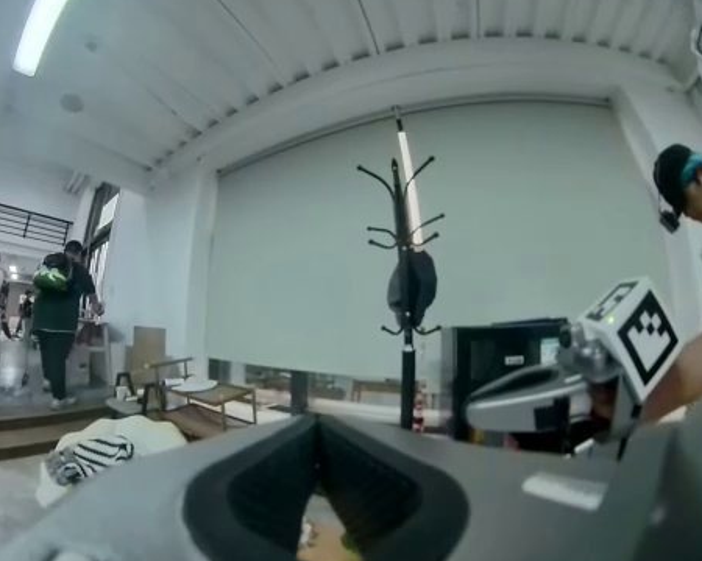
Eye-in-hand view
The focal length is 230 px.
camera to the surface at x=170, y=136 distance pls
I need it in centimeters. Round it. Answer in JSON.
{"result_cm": 167}
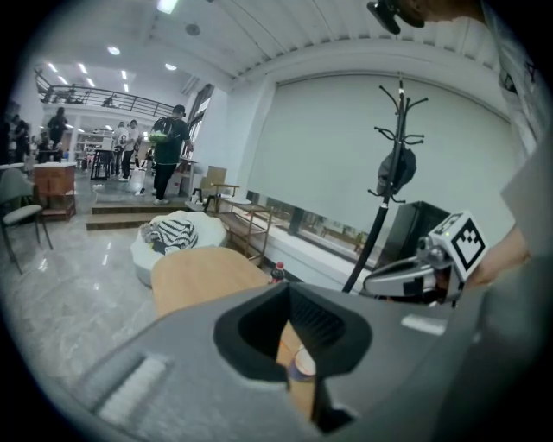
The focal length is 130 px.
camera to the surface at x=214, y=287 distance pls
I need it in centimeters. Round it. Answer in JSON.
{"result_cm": 47}
